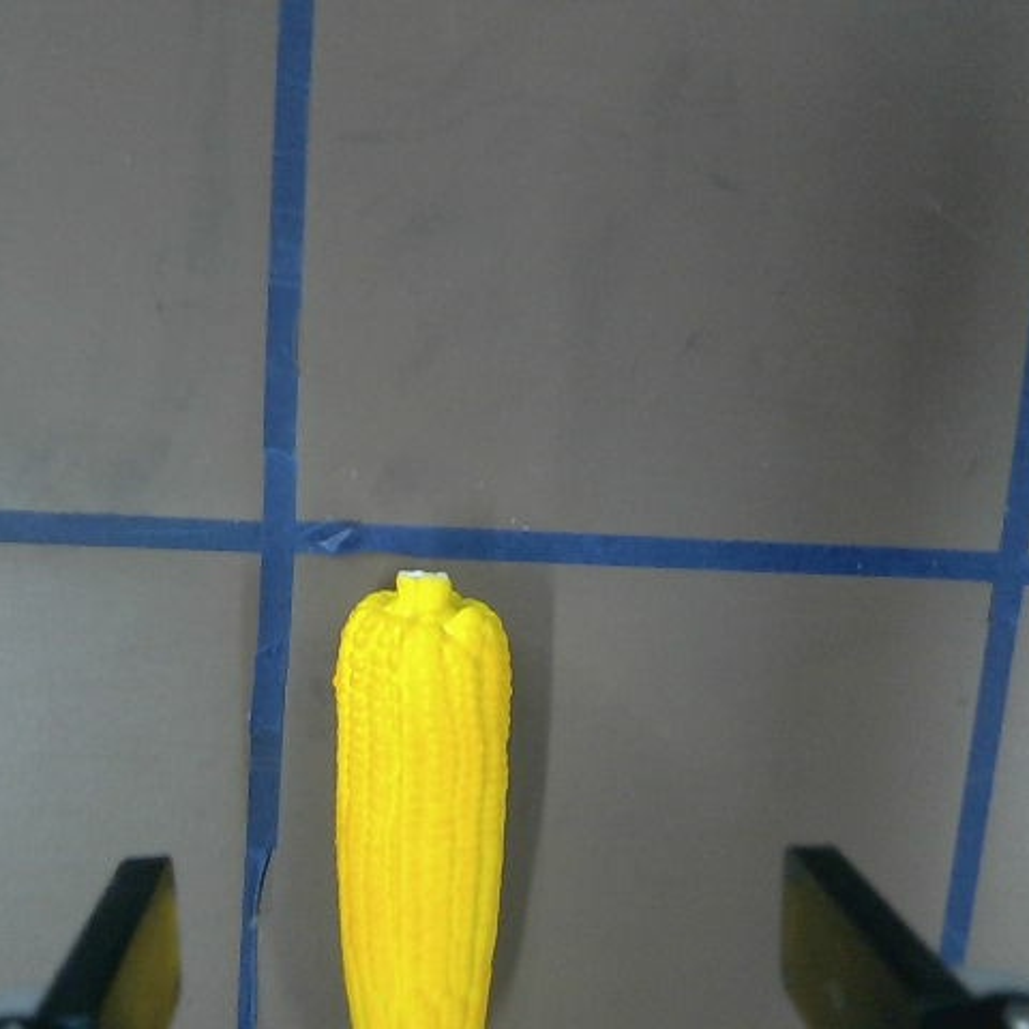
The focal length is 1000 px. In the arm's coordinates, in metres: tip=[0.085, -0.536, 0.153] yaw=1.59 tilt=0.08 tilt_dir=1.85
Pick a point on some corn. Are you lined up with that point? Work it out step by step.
Corn: pixel (421, 680)
Where the gripper would land: (418, 703)
Error right in the picture ≈ 0.001 m
Error up in the picture ≈ 0.006 m
Picture right, in the arm's axes = (cos(yaw), sin(yaw)) = (cos(1.59), sin(1.59)) = (-0.019, 1.000)
Picture up, in the arm's axes = (-sin(yaw), cos(yaw)) = (-1.000, -0.019)
Move = error right × picture right + error up × picture up = 0.001 × (-0.019, 1.000) + 0.006 × (-1.000, -0.019) = (-0.006, 0.001) m
New position = tip + move = (0.085, -0.536) + (-0.006, 0.001) = (0.079, -0.535) m
Length of the move = √((-0.006)² + 0.001²) = 0.006 m
Lined up (within 0.02 m)? 0.006 < 0.02, so yes
